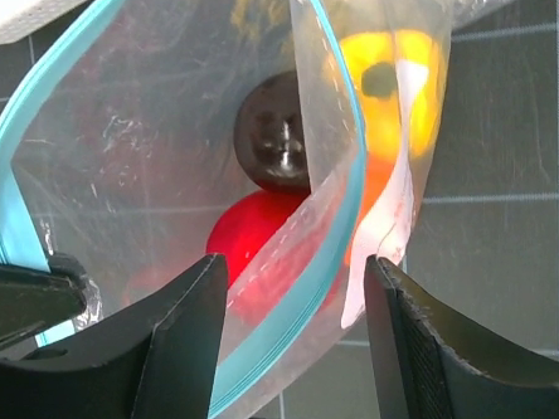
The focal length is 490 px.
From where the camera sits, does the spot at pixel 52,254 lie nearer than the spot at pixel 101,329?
Nope.

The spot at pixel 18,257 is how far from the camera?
~153 millimetres.

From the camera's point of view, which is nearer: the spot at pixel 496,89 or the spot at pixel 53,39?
The spot at pixel 496,89.

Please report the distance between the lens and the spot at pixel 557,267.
~322 millimetres.

